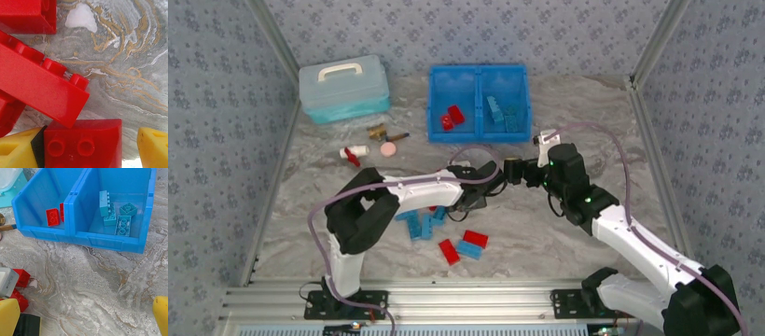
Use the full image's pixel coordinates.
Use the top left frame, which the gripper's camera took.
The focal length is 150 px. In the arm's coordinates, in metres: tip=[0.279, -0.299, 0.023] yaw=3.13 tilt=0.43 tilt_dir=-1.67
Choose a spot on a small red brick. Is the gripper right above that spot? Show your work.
Small red brick: pixel (82, 141)
Where the gripper would land: (91, 135)
Offset right in the image ≈ -0.005 m
Offset up in the image ≈ 0.005 m, after correcting for the viewing angle (in raw pixels, the point is below the landing spot)
Image right, in the arm's axes = (cos(yaw), sin(yaw)) = (cos(3.13), sin(3.13)) = (-1.000, 0.012)
Image up, in the arm's axes = (-sin(yaw), cos(yaw)) = (-0.012, -1.000)
Move = offset right · image right + offset up · image up = -0.005 · (-1.000, 0.012) + 0.005 · (-0.012, -1.000) = (0.005, -0.005) m
New position = tip + move = (0.279, -0.299) + (0.005, -0.005) = (0.284, -0.304) m
Length of the move = √(0.005² + (-0.005)²) = 0.007 m
Lined up (within 0.02 m)? 0.007 < 0.02, so yes
